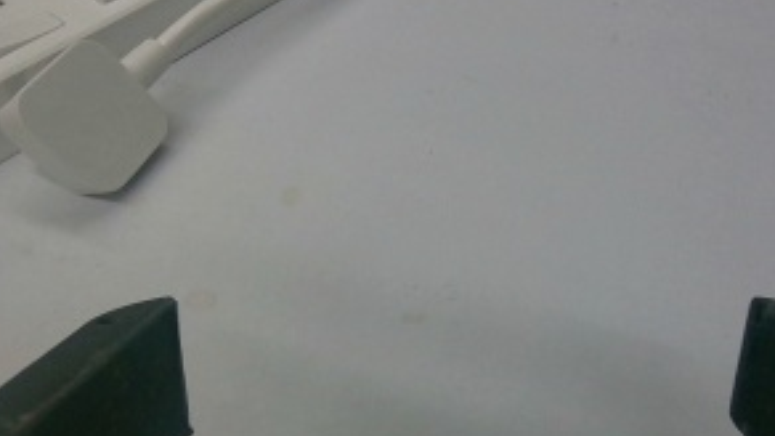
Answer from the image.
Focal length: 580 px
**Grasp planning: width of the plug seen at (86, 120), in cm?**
~3.8 cm

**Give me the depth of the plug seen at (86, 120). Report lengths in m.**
~0.167 m

